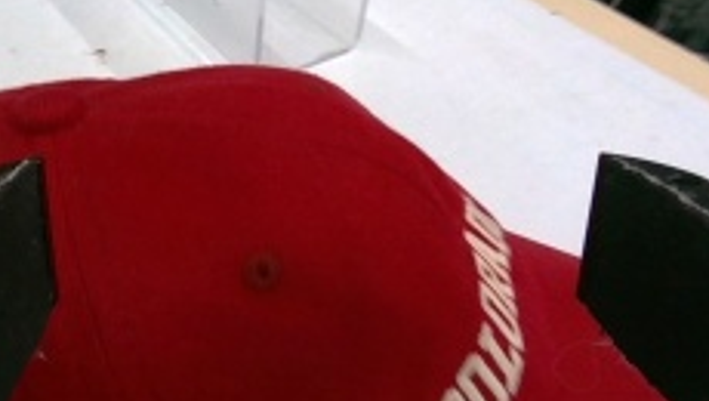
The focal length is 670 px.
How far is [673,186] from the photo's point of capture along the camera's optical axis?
0.093 metres

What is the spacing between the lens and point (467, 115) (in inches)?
13.25

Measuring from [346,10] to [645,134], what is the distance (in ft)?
0.518

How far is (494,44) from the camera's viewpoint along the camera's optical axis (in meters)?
0.385

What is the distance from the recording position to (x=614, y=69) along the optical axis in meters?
0.387

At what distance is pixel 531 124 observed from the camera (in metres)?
0.340

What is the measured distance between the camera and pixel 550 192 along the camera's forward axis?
12.12 inches

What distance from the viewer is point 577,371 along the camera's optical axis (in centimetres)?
22.6

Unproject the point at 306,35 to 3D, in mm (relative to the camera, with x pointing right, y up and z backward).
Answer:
(-26, 88, -355)

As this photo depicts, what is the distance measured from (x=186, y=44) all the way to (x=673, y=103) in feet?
0.829

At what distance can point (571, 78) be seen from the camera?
0.374m

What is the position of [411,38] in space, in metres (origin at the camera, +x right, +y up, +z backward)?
(0.030, 0.090, -0.377)

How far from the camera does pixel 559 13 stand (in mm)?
418

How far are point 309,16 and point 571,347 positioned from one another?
8.74 inches

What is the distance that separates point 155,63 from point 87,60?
0.034 m

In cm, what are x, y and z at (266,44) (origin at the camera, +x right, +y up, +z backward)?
(-4.5, 8.0, -33.8)

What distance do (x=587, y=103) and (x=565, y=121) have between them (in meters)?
0.023
